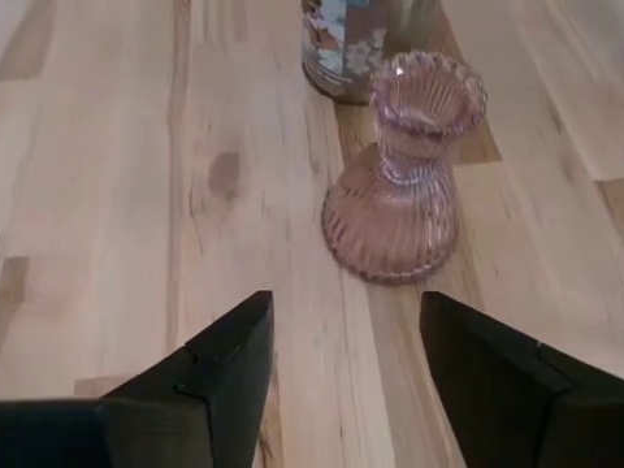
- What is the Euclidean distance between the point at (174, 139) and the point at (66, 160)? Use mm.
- 61 millimetres
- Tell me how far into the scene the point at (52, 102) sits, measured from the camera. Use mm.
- 259 millimetres
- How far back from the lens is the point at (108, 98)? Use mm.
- 260 millimetres
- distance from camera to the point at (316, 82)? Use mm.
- 255 millimetres
